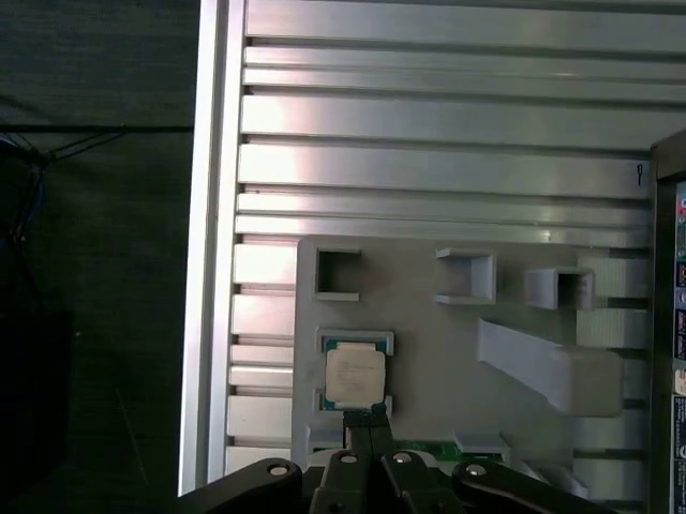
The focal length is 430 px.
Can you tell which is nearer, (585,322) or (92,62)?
(585,322)

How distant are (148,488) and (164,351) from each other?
38.4 centimetres

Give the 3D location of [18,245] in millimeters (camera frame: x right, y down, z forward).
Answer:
(-891, -43, 1163)

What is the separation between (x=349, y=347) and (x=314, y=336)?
1.21 inches

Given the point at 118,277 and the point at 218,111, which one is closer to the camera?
the point at 218,111

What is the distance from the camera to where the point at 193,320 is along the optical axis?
33.5 cm

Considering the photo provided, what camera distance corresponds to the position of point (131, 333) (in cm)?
118.6

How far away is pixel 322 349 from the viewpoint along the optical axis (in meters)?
0.315

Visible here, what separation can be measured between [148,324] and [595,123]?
1165 mm

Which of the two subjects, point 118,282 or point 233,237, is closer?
point 233,237

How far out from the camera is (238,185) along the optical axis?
0.340 meters

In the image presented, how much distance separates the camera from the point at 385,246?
0.330 m

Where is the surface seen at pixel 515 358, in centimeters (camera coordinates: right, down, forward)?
(10.8, 6.0, 26.3)

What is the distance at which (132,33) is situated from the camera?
1.241 meters

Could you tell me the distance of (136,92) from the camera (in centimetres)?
123.2

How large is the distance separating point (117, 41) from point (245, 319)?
1283mm

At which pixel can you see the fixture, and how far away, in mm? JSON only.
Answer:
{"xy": [429, 347], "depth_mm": 328}

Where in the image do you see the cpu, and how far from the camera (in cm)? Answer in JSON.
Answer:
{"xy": [354, 377], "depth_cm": 31.2}

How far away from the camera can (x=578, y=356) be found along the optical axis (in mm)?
189
